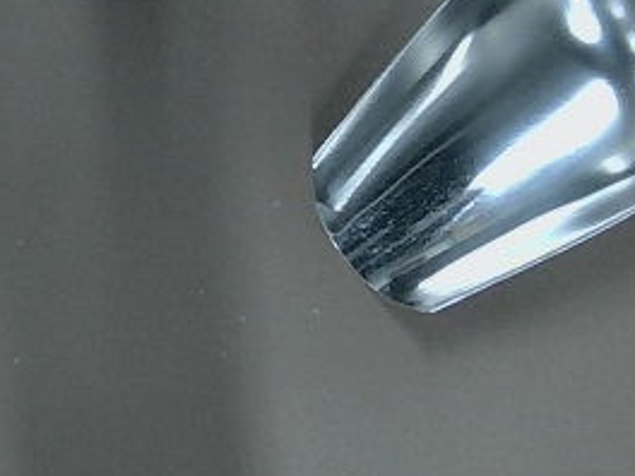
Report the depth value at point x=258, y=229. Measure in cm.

41.5

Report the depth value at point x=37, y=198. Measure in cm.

42.0

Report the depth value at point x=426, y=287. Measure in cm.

39.0

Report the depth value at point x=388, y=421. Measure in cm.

41.0

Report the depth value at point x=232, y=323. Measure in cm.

41.4

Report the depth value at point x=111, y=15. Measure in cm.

42.0

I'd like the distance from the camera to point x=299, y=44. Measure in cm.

41.6

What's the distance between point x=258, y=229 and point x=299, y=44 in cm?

7.1

